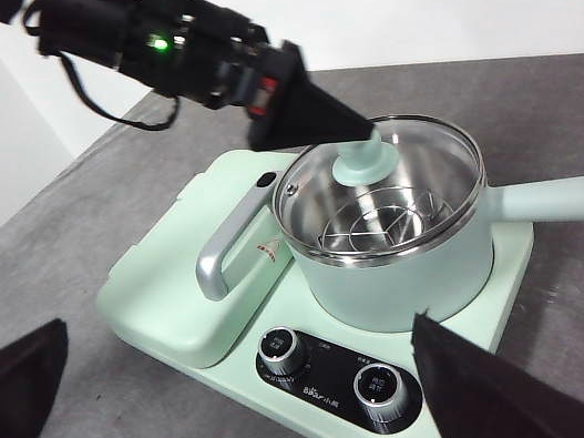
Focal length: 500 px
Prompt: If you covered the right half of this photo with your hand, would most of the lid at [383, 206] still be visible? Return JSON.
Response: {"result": "no"}

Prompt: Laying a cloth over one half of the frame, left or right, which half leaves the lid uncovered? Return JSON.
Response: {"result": "left"}

